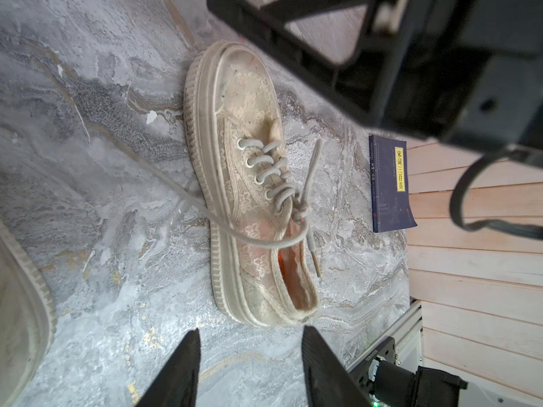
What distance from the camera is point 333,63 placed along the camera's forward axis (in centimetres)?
7.4

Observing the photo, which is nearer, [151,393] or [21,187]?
[151,393]

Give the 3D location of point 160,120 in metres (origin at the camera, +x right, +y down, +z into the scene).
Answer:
(-0.097, -0.068, 0.192)

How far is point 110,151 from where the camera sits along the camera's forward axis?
165 millimetres

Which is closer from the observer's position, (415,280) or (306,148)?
(306,148)

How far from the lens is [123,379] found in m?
0.162

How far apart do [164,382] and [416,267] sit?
2.462ft

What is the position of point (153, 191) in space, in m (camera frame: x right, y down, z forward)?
(-0.101, -0.010, 0.185)

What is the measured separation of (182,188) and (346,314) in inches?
13.05

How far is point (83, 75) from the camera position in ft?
0.509

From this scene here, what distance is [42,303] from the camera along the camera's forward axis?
0.124 meters

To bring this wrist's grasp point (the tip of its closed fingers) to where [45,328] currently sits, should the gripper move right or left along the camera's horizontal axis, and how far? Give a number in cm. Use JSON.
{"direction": "left", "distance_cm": 12.6}

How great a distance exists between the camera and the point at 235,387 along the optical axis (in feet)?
0.759

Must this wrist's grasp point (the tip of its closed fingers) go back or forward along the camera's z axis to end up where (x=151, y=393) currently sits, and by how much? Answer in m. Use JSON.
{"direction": "back", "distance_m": 0.035}

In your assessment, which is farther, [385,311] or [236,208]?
[385,311]

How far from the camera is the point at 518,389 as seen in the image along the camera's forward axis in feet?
1.797

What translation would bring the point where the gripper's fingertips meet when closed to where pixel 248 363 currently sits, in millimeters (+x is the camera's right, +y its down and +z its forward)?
(-17, 112, 151)

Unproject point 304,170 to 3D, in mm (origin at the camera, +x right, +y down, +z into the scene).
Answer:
(44, -43, 327)

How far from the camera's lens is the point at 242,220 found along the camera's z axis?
0.184m

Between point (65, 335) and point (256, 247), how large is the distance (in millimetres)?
142

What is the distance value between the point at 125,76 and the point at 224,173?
0.107 m

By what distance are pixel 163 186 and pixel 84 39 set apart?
4.42 inches

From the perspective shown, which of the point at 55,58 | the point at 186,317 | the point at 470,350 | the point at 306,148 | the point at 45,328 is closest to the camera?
the point at 45,328

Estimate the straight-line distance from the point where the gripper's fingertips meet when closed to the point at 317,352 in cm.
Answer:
2.9

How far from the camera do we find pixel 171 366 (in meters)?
0.068

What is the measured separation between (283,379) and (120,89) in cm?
33.5

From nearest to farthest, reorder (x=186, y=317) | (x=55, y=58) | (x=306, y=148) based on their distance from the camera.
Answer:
1. (x=55, y=58)
2. (x=186, y=317)
3. (x=306, y=148)
